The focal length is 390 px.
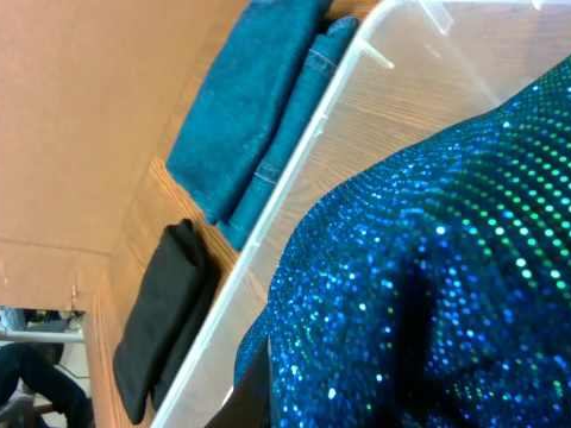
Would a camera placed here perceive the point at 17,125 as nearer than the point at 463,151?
No

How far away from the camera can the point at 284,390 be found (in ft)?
0.211

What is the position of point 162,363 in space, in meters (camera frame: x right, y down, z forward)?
(-0.158, 0.193, 0.507)

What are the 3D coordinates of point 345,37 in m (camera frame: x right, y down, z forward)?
(0.065, -0.189, 0.408)

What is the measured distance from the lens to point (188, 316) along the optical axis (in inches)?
19.45

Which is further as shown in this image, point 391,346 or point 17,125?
point 17,125

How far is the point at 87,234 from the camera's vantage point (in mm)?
836

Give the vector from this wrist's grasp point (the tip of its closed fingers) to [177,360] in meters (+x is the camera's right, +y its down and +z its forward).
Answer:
(-0.140, 0.151, 0.399)

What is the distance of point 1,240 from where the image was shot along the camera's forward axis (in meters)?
0.764

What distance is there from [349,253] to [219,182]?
15.09 inches

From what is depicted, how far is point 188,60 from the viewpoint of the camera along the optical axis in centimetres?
77.6

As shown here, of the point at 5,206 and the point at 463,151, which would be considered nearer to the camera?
the point at 463,151

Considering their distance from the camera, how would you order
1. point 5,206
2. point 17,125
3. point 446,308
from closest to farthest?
1. point 446,308
2. point 17,125
3. point 5,206

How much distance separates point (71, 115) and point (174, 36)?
241 millimetres

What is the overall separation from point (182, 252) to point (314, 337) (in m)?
0.462

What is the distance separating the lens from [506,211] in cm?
5.9

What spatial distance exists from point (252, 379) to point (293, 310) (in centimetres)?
1.4

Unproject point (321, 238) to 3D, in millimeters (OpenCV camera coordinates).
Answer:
(8, 5, 79)

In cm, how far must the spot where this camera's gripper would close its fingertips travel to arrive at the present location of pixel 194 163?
43.4

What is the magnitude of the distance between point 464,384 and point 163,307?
1.603 feet

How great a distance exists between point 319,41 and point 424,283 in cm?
40.3

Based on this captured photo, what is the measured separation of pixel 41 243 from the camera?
31.48 inches

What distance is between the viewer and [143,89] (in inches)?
30.05

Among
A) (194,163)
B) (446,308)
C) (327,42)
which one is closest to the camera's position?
(446,308)

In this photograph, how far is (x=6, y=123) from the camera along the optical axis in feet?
2.244

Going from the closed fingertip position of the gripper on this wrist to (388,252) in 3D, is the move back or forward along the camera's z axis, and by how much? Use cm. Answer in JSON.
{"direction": "back", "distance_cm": 3.0}

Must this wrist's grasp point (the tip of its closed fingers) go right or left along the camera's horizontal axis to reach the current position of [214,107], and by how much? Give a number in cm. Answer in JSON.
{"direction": "left", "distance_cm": 9.7}
